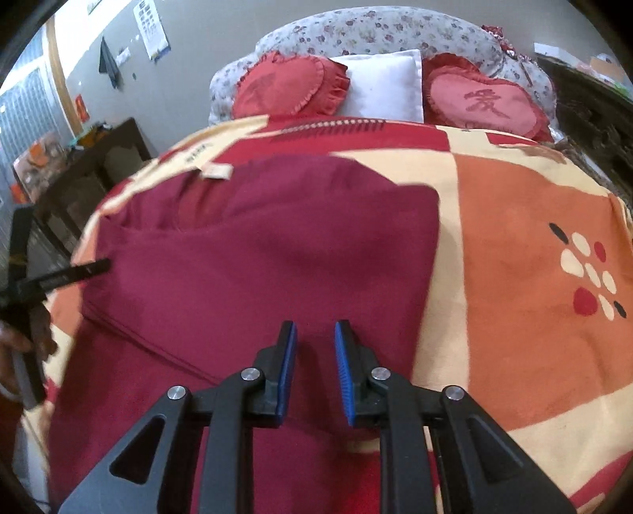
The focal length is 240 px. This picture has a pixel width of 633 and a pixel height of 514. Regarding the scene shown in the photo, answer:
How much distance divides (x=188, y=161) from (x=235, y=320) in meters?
0.305

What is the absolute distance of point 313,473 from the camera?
96 mm

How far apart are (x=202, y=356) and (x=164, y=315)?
6.2cm

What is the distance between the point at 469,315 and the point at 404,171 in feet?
0.426

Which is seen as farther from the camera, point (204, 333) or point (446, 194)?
point (446, 194)

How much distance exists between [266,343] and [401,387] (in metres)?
0.090

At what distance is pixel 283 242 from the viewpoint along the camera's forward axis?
0.157m

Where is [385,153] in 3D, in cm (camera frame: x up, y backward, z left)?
(10.8, -21.0, -6.6)

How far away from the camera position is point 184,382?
0.478 ft

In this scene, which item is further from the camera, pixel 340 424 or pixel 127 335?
pixel 127 335

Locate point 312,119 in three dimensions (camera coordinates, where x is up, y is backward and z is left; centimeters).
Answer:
(24.5, -35.7, 0.8)

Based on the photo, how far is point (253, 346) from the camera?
0.138 metres

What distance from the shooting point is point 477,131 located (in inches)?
11.67

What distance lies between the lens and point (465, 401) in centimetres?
5.8

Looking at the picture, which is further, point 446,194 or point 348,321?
point 446,194

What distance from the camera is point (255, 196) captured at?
0.648ft

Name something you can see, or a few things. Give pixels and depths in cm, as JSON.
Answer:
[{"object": "white pillow", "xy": [385, 85], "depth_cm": 49.9}]

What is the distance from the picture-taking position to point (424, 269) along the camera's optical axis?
124 millimetres
